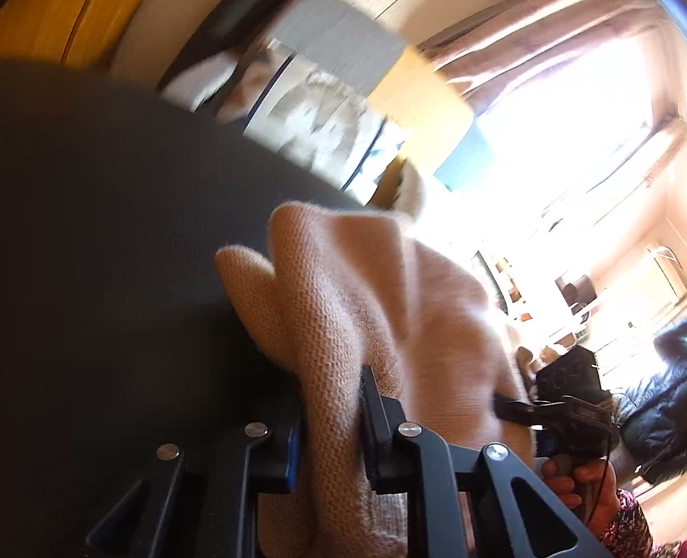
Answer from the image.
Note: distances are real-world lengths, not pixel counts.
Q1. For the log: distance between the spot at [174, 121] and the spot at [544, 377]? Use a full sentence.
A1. The real-world distance between the spot at [174, 121] and the spot at [544, 377] is approximately 51.3cm.

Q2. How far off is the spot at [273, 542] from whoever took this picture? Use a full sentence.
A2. The spot at [273, 542] is at a depth of 7.4cm.

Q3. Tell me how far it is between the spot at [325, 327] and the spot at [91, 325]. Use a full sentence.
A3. A straight line from the spot at [325, 327] to the spot at [91, 325] would be 13.1cm long.

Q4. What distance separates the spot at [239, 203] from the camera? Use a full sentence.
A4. The depth of the spot at [239, 203] is 26.1cm.

